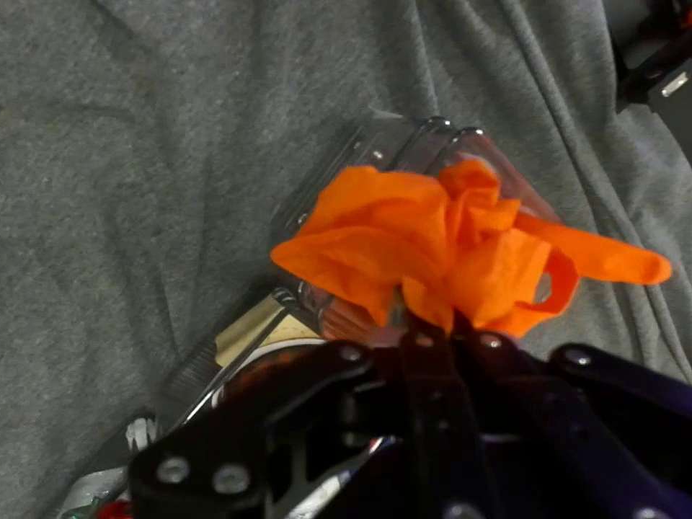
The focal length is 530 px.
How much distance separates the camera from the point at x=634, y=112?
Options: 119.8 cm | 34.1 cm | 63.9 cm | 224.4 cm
34.1 cm

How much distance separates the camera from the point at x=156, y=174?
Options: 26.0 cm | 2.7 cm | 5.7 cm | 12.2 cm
26.0 cm

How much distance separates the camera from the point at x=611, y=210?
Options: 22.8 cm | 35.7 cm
35.7 cm

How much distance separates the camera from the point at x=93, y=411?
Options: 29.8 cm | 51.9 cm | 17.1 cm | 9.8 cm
29.8 cm

